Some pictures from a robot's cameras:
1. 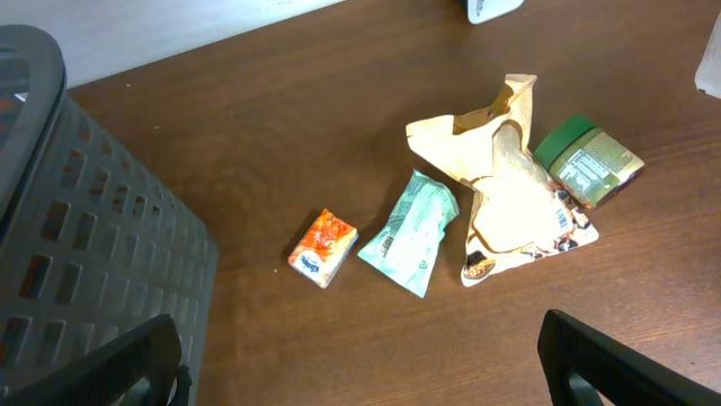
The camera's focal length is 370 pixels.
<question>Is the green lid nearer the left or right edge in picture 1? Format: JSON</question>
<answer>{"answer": "right"}</answer>
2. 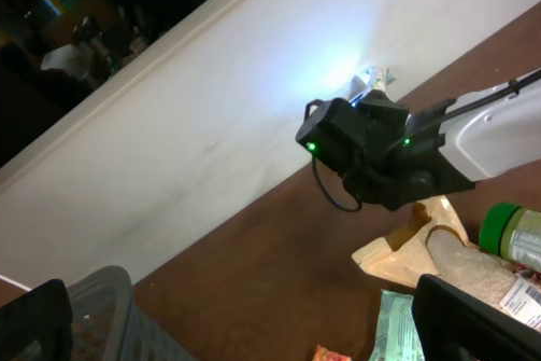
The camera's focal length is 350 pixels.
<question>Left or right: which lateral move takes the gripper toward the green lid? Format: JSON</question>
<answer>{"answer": "right"}</answer>
